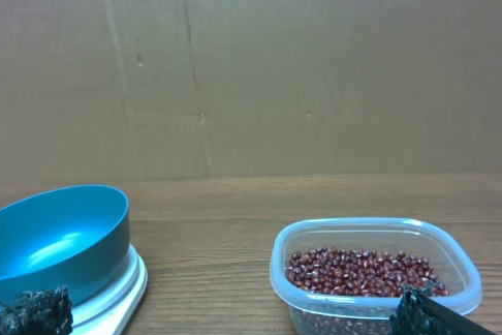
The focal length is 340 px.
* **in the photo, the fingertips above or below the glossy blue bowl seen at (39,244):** below
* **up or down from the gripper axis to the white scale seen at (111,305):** down
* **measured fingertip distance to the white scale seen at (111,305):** 27.4 centimetres
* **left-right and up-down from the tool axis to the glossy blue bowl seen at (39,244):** left 23.2 centimetres and down 15.5 centimetres
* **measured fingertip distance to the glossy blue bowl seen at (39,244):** 37.7 centimetres
